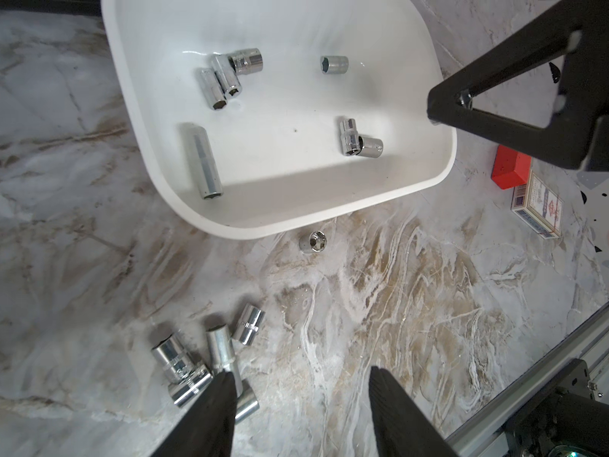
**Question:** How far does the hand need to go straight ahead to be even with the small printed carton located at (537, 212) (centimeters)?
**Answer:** 26.4 centimeters

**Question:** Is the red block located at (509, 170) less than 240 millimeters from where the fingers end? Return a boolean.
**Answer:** false

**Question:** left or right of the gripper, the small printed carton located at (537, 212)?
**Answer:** right

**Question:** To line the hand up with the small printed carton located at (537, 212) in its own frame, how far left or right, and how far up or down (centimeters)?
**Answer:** right by 31.9 centimeters and down by 4.1 centimeters

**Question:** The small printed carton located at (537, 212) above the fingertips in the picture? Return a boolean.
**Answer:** true

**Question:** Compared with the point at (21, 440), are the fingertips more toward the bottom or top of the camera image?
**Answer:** top

